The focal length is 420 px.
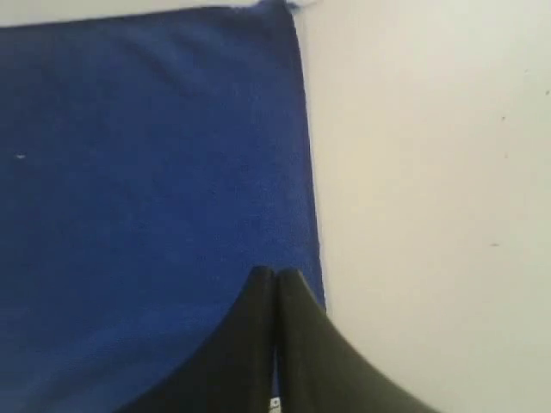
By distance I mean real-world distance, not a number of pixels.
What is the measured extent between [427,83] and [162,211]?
205mm

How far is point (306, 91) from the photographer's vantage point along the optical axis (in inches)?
11.92

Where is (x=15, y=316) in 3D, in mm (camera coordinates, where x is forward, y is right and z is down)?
(278, -168, 82)

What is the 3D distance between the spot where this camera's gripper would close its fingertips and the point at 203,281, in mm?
168

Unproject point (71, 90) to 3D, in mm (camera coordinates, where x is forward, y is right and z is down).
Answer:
(306, -145, -71)

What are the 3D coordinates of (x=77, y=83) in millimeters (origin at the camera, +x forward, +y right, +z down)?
(307, -141, -76)

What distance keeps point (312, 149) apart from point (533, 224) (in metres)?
0.152

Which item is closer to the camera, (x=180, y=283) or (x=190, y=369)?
(x=190, y=369)

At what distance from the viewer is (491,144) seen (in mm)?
291

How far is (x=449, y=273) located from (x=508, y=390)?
0.076 meters

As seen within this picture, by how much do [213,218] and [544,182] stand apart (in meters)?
0.222

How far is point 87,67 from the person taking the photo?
12.16 inches

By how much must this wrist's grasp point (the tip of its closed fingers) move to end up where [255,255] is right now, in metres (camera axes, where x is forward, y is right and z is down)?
(0.162, -0.012, 0.012)

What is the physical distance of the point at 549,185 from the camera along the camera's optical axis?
0.284m

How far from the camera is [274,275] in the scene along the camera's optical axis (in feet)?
0.359

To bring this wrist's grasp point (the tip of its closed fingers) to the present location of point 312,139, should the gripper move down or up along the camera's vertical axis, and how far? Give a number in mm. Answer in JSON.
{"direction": "up", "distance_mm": 67}

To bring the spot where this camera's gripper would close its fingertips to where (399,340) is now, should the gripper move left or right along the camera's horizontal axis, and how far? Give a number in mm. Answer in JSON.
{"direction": "right", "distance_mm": 80}

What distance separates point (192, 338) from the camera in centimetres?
27.3

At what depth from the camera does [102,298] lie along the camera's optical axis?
0.917 ft

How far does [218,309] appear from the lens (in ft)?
0.905

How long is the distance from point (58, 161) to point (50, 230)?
48 millimetres

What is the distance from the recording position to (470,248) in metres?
0.279

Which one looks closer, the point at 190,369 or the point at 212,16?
the point at 190,369

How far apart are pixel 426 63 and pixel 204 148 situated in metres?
0.168
